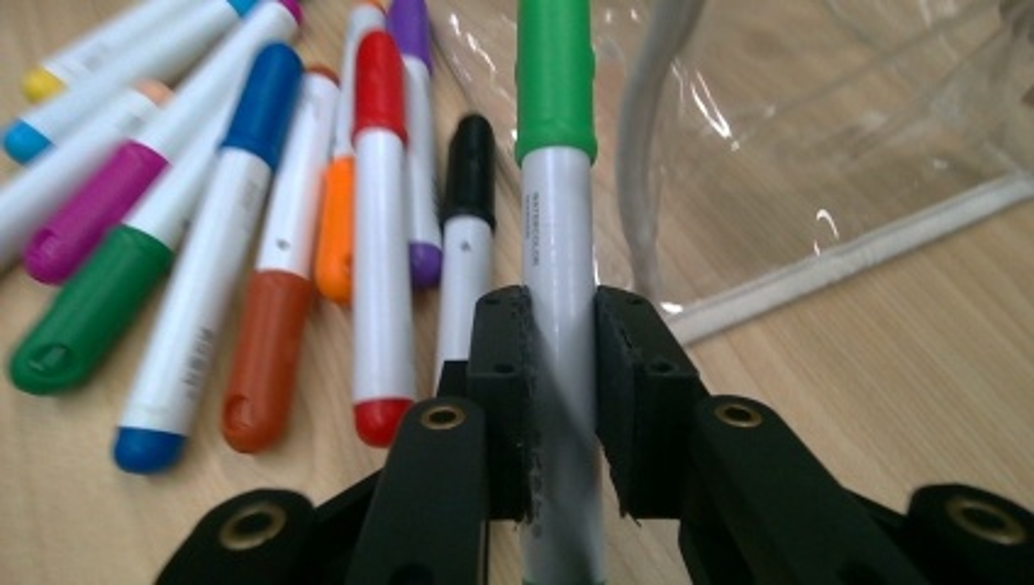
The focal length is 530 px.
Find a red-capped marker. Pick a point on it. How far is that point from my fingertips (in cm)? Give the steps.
Where the fingertips would meet: pixel (558, 323), depth ≈ 11.2 cm
Red-capped marker: pixel (381, 369), depth ≈ 13.2 cm
Ahead = object depth − fingertip depth = 13.2 − 11.2 = 2.0 cm
Right of the fingertips ≈ -4.2 cm
Down from the fingertips ≈ 1.2 cm
Total distance = √(ahead² + right² + down²) = √(2.0² + (-4.2)² + 1.2²) = 4.8 cm
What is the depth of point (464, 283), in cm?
14.9
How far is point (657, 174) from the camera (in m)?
0.20
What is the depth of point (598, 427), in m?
0.09
